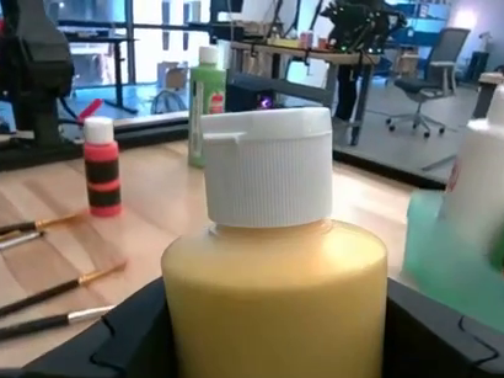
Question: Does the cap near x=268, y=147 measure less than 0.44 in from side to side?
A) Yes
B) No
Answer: B

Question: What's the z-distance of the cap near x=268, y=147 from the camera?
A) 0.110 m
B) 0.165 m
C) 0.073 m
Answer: C

